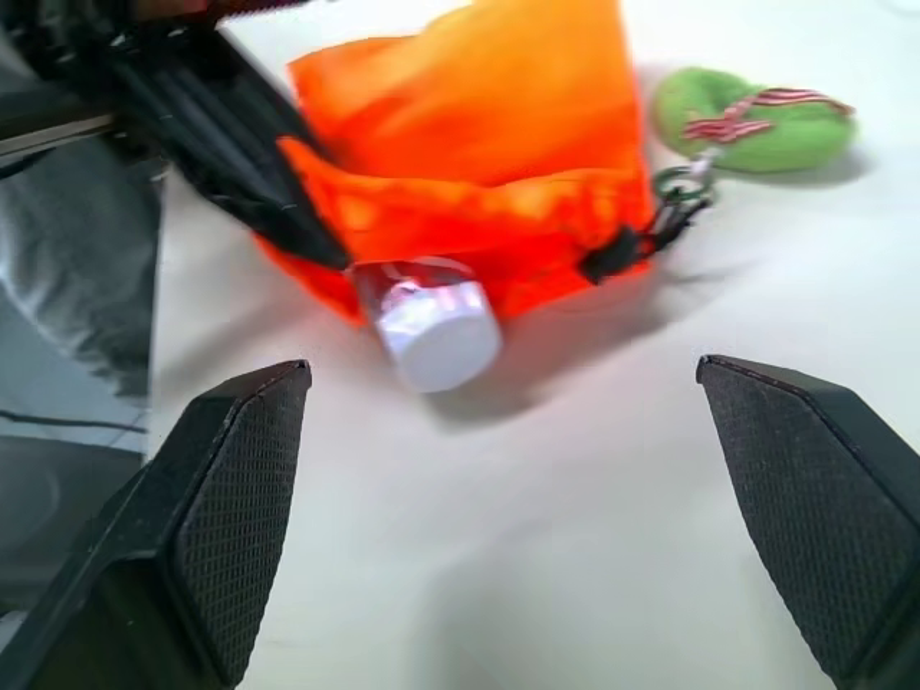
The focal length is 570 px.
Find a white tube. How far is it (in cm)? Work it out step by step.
Position in the image: (430, 329)
Edge pixels: (381, 340), (482, 285)
Apparent size = √((482 - 381)² + (340 - 285)²) = 115 px
Actual size ≈ 3.2 cm
Depth = focal length × actual size / apparent size = 570 × 3.2 / 115 = 15.9 cm
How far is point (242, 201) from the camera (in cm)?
13.8
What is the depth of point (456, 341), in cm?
15.7
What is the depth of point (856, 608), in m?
0.063
